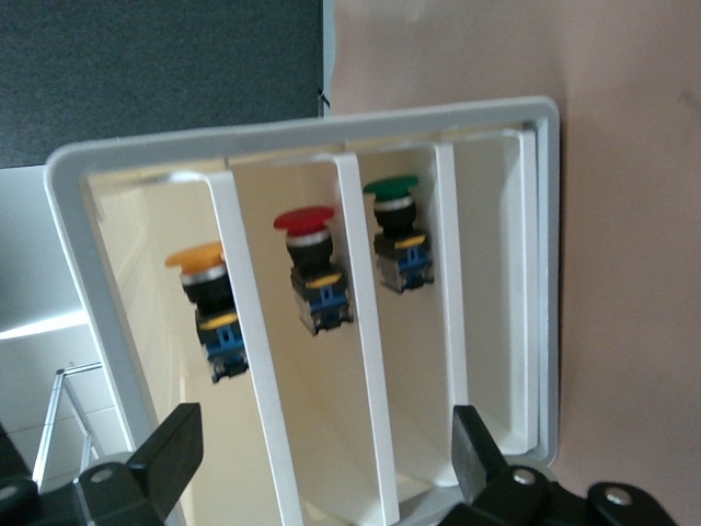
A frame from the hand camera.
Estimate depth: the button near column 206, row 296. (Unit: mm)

Around 241 mm.

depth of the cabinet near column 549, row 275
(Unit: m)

Around 0.301 m.

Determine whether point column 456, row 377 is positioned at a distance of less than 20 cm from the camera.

No.

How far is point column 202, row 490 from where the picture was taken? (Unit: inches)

Around 13.5 in.

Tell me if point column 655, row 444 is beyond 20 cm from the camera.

Yes.

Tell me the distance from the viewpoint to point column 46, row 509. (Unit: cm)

Around 10.1 cm.

